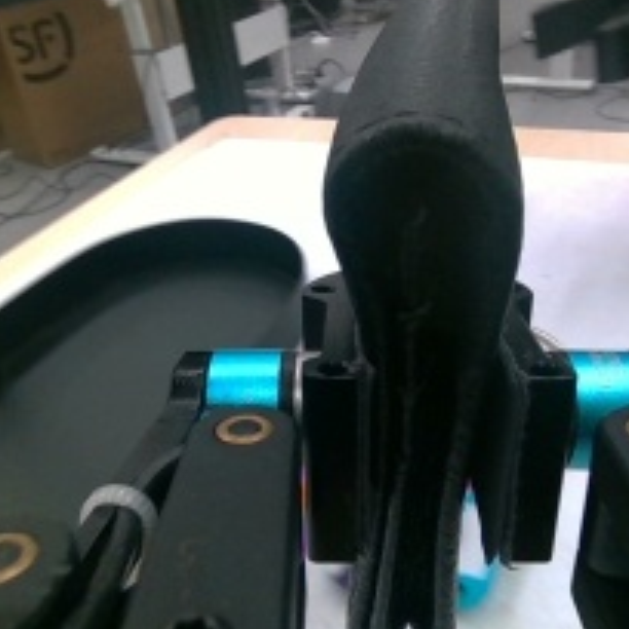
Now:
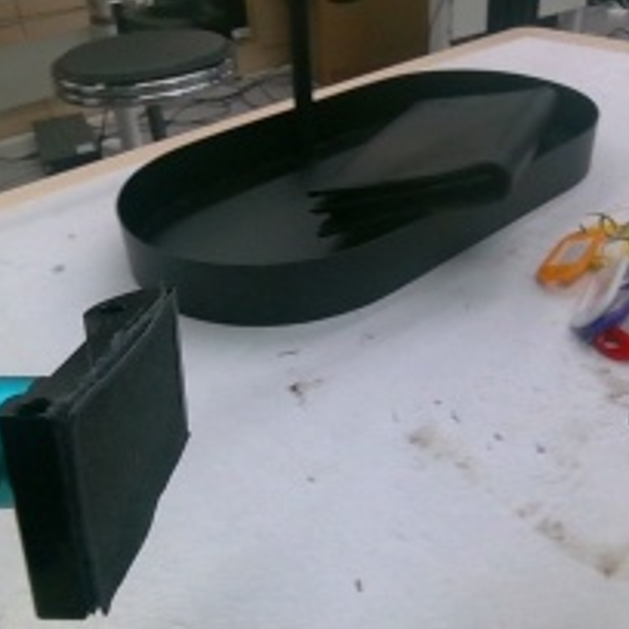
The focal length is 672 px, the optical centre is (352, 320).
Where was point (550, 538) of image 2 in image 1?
out of view
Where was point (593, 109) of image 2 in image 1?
[297, 255]
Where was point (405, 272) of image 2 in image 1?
hidden
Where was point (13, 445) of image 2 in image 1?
on the gripper
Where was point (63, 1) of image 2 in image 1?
out of view
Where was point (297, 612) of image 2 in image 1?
out of view
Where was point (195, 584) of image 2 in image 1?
out of view
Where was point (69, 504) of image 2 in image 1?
on the gripper
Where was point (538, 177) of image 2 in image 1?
hidden
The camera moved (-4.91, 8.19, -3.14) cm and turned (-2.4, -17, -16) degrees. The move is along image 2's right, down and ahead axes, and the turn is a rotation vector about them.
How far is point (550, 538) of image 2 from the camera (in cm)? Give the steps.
Match in image 1: out of view, so can't triangulate
Depth ≈ 19.0 cm
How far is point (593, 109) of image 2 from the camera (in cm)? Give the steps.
Match in image 1: (297, 255)
Lens distortion: small
Corrected for the turn = (297, 255) rotated by (2.4, 17, 16) degrees = (521, 240)
Shift in y = 240 − 109 = 131 px
Pixels from centre = 240 − 320 = -80 px
Depth = (focal length × move down − pixels from centre × move ahead) / shift = (672 × 8.19 − (-80) × (-3.14)) / 131 = (5503.68 − 251.2) / 131 = 5252.48 / 131 = 40.1 cm
